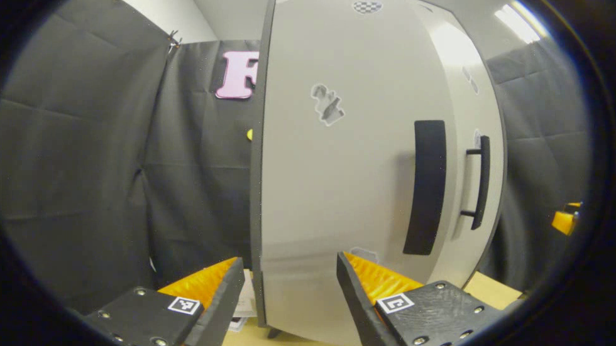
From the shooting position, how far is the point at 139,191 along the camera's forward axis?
2.425 feet

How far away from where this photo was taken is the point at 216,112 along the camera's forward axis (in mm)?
964

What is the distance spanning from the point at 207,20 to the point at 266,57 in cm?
318.7

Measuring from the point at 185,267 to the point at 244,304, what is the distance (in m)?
0.541

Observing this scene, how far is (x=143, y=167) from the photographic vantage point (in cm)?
79.2

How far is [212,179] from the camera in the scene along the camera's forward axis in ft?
3.036

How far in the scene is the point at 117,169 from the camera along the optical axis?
23.81 inches

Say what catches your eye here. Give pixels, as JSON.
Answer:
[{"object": "slim black bar handle", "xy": [483, 181]}]

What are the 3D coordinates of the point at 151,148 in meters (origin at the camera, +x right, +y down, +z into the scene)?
(-0.827, -0.133, 0.822)

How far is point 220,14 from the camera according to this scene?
1852 millimetres

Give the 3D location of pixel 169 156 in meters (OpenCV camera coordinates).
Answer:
(-0.712, -0.084, 0.857)

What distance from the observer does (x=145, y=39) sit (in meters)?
0.632

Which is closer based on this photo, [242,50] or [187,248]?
[187,248]

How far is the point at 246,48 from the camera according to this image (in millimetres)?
1035

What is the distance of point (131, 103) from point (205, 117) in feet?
1.469

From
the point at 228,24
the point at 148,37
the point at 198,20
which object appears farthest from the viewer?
the point at 228,24

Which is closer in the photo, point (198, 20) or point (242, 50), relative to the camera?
point (242, 50)

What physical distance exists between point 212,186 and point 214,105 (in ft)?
1.666
